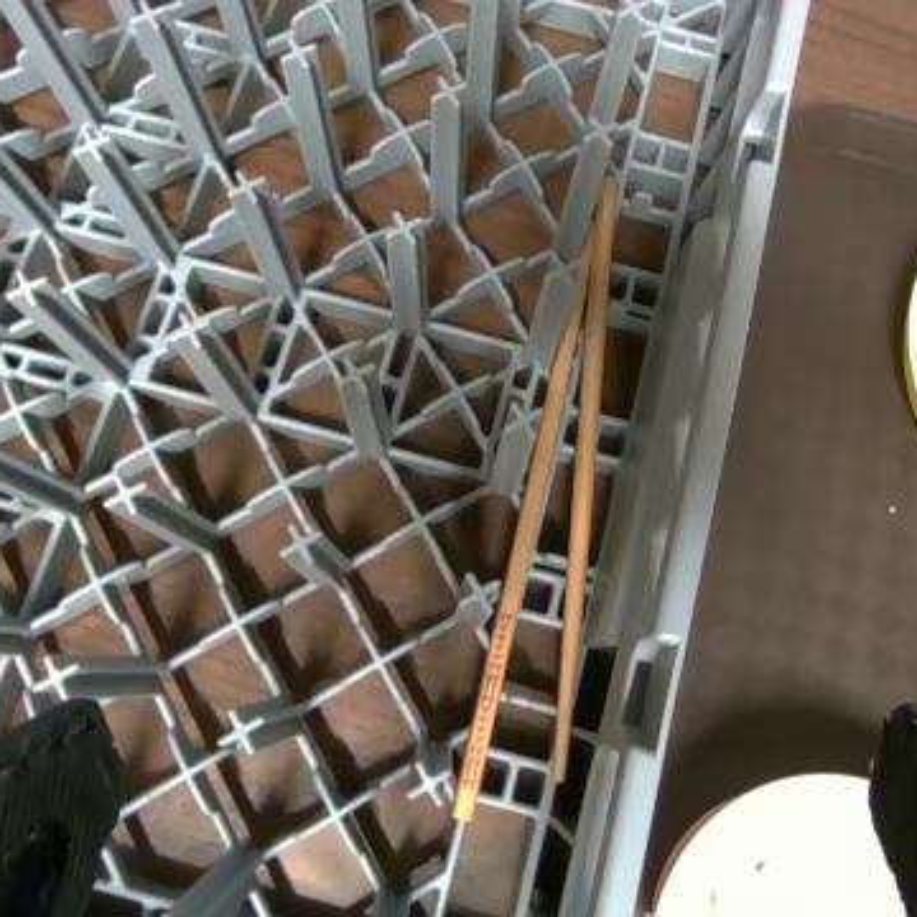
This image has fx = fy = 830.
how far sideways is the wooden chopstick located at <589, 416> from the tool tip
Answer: Right 4.2 cm
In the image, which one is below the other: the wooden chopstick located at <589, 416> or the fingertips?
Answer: The fingertips
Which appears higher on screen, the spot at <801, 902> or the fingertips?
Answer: The fingertips
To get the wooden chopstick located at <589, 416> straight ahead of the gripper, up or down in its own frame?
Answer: Down
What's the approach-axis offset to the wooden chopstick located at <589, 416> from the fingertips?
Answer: 22.9 cm
